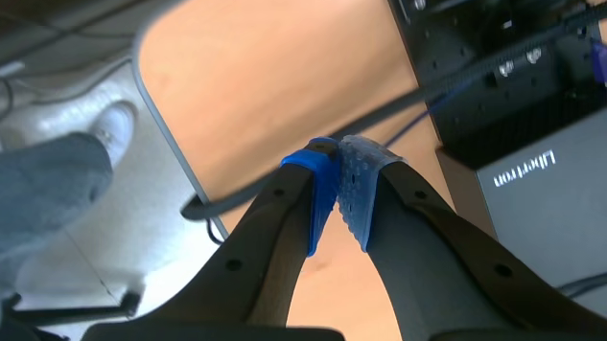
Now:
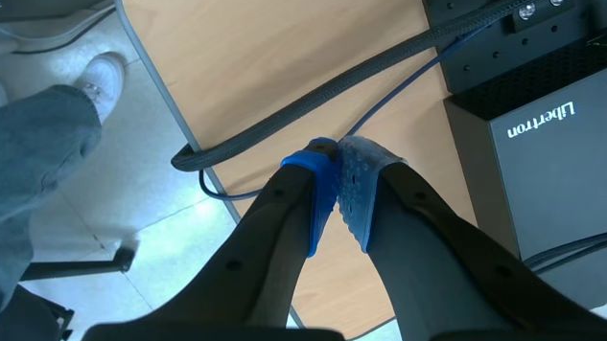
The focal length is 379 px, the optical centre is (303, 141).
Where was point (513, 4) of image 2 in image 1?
[492, 63]
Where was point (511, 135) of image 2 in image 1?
[498, 184]
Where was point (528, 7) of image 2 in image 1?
[508, 64]
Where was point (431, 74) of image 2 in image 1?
[422, 126]
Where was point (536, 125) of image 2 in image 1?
[520, 174]
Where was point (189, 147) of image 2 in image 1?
[197, 198]
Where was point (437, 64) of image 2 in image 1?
[428, 117]
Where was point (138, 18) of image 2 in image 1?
[153, 83]
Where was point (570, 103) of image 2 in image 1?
[550, 153]
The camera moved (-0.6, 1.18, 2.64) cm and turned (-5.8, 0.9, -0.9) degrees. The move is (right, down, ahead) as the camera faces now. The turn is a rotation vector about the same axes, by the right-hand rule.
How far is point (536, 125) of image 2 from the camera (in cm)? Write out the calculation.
Same point in image 1: (520, 174)
Lens distortion: small
Corrected for the turn = (520, 174) rotated by (5.8, -0.9, 0.9) degrees = (511, 139)
Disparity in x = 511 - 536 = -25 px
Pixels from centre = 511 - 303 = 208 px
Depth = (focal length × move right - pixels from centre × move ahead) / disparity = (379 × (-0.6) - 208 × 2.64) / (-25) = (-227.4 - 549.12) / (-25) = -776.52 / (-25) = 31.1 cm
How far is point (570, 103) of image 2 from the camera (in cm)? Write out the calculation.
Same point in image 1: (550, 153)
Lens distortion: small
Corrected for the turn = (550, 153) rotated by (5.8, -0.9, 0.9) degrees = (542, 118)
Disparity in x = 542 - 570 = -28 px
Pixels from centre = 542 - 303 = 239 px
Depth = (focal length × move right - pixels from centre × move ahead) / disparity = (379 × (-0.6) - 239 × 2.64) / (-28) = (-227.4 - 630.96) / (-28) = -858.36 / (-28) = 30.7 cm
